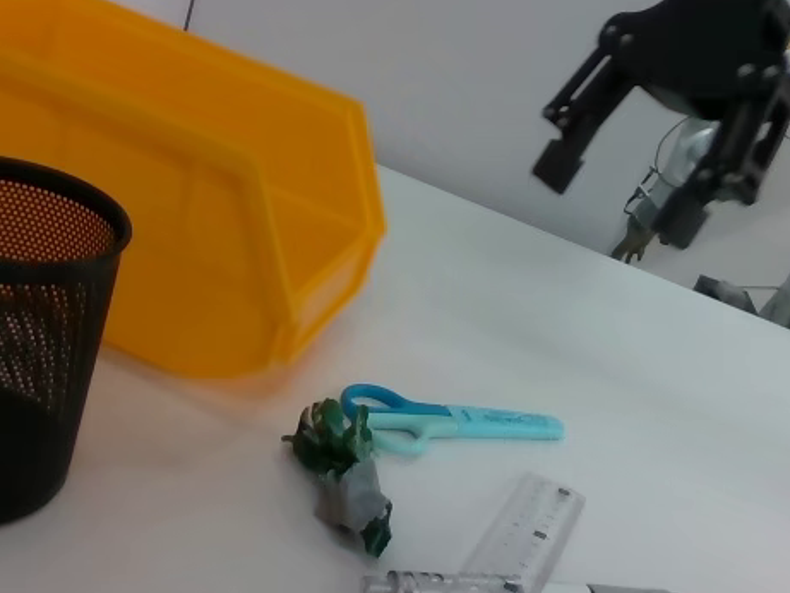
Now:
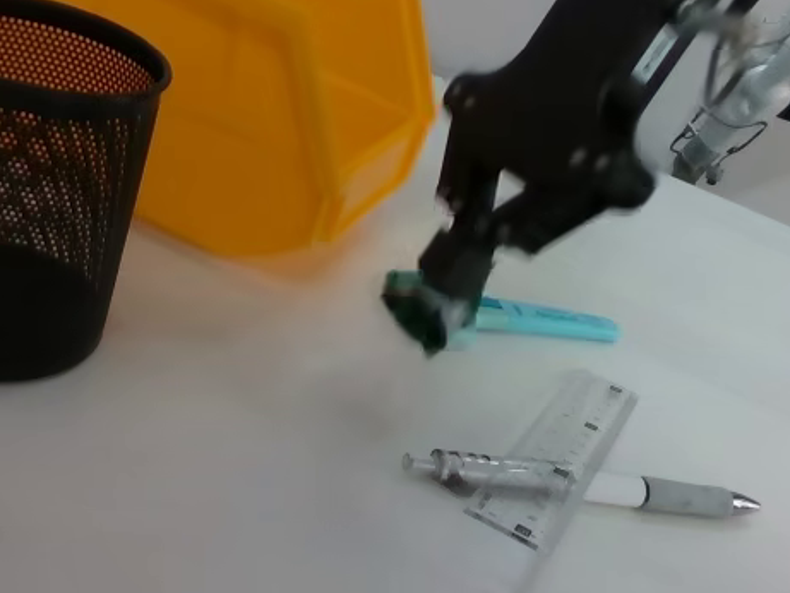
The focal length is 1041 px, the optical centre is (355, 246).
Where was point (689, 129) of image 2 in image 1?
[640, 190]
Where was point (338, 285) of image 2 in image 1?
[296, 400]
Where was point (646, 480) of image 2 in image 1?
[592, 588]
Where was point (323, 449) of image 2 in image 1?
[283, 577]
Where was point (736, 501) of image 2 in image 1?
out of view
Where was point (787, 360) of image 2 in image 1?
[728, 449]
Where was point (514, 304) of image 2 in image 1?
[462, 409]
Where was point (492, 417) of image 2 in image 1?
[446, 530]
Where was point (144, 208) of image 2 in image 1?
[109, 336]
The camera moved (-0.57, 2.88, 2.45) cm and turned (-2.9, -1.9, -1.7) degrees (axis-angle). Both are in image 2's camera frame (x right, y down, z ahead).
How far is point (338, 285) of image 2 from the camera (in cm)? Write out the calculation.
Match in image 1: (296, 400)
Lens distortion: small
With the camera's turn undone = (296, 400) rotated by (2.9, 1.9, 1.7) degrees = (327, 345)
Disparity in y = 345 - 285 = 60 px
Pixels from centre = 345 - 246 = 99 px
Depth = (focal length · move down - pixels from centre · move ahead) / disparity = (1041 · 2.88 - 99 · 2.45) / 60 = (2998.08 - 242.55) / 60 = 2755.53 / 60 = 45.9 cm
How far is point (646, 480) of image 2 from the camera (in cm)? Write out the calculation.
Match in image 1: (592, 588)
Lens distortion: small
With the camera's turn undone = (592, 588) rotated by (2.9, 1.9, 1.7) degrees = (615, 540)
Disparity in y = 540 - 480 = 60 px
Pixels from centre = 540 - 246 = 294 px
Depth = (focal length · move down - pixels from centre · move ahead) / disparity = (1041 · 2.88 - 294 · 2.45) / 60 = (2998.08 - 720.3) / 60 = 2277.78 / 60 = 38.0 cm
